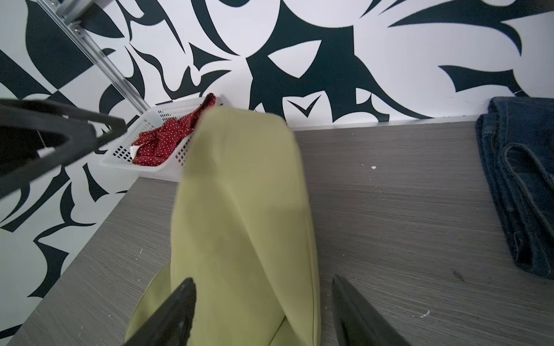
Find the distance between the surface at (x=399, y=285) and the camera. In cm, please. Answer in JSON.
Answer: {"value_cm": 24.4}
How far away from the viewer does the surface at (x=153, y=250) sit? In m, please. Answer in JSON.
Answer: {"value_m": 0.438}
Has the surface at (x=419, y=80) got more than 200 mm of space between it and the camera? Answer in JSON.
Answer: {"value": true}
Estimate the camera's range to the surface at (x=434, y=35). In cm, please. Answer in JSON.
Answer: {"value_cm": 29.9}
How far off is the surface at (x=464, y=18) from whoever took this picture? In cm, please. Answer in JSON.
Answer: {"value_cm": 27.6}
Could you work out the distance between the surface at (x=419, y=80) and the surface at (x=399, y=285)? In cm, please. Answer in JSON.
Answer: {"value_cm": 32.8}
